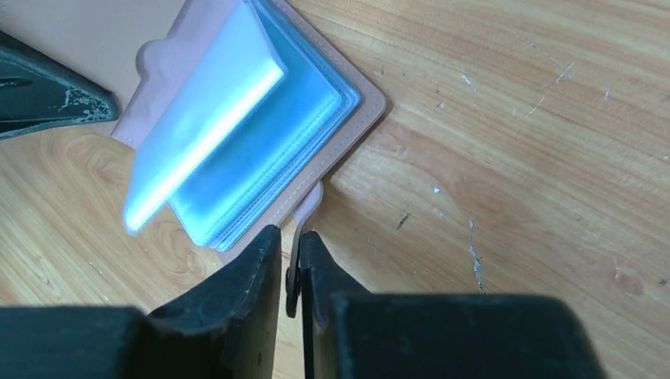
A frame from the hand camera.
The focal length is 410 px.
The spot at pixel 474,235 has a depth from the camera of 14.8 cm.
The camera sees the spot at pixel 89,275 at a depth of 23.6 cm.
The spot at pixel 467,63 has a depth from the camera of 14.6 cm.
In this image, the depth of the spot at pixel 161,161 is roughly 15.3 cm.
